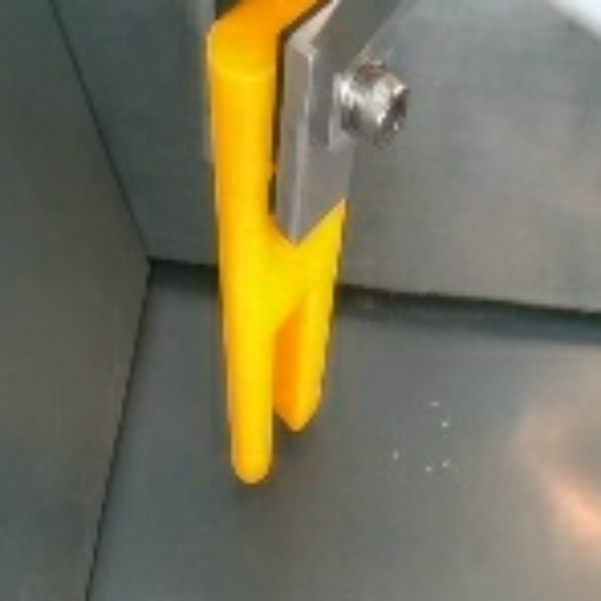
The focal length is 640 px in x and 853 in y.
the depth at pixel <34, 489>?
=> Looks like 8.4 in.
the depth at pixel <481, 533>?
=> Looks like 9.8 in.
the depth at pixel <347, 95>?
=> Looks like 4.5 in.
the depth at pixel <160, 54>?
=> Looks like 10.6 in.
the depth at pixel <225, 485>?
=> Looks like 9.8 in.
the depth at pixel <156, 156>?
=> Looks like 10.9 in.
